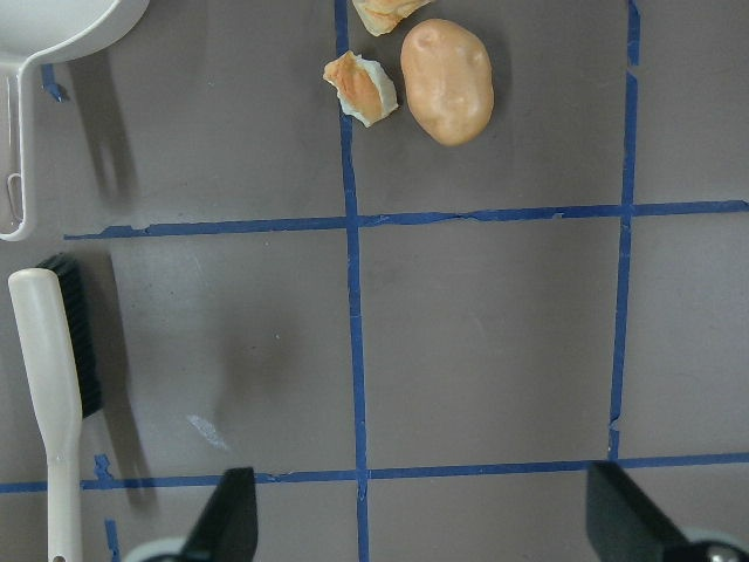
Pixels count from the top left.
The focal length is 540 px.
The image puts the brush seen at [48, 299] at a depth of 426 mm.
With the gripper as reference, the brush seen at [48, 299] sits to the left.
